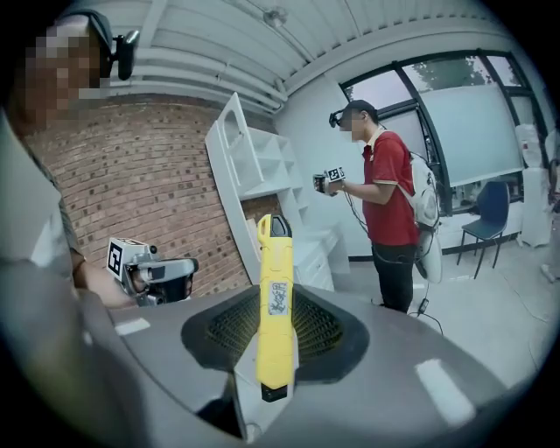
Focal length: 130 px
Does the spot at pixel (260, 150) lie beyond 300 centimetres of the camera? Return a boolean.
false
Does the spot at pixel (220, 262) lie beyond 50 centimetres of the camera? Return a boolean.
true
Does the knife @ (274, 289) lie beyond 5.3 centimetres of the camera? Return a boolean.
true
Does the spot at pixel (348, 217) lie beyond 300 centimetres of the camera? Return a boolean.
false
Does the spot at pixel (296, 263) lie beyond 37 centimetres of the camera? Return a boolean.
true
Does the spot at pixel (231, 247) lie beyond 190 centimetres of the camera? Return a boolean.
false
